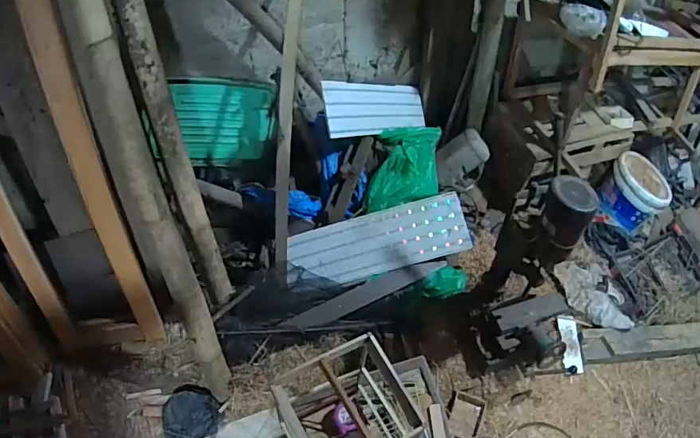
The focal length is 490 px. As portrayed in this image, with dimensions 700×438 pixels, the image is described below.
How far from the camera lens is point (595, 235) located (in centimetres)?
207.4

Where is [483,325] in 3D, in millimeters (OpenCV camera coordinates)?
(449, 339, 1566)

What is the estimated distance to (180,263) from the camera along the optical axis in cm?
125.8

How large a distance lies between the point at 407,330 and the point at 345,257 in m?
0.332

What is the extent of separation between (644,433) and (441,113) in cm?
155.6

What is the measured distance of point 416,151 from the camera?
1.799m

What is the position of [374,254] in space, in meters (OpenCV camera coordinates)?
(0.084, 0.122, 1.715)

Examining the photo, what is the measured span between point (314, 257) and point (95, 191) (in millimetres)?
770

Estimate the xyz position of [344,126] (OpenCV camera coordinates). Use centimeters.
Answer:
(-1.5, -30.9, 162.7)

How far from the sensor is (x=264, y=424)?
57.01 inches

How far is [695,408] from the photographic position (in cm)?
158.1

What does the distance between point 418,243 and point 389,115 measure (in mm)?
536

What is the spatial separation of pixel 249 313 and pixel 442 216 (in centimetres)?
76.0

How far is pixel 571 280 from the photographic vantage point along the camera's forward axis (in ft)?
5.983

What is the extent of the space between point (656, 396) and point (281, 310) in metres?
1.528

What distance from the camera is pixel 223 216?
1.902m

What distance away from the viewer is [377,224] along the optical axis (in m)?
1.736

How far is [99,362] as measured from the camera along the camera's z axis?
1.947 m

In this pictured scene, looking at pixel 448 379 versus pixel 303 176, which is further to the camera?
pixel 303 176

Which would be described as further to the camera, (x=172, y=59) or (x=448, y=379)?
(x=172, y=59)
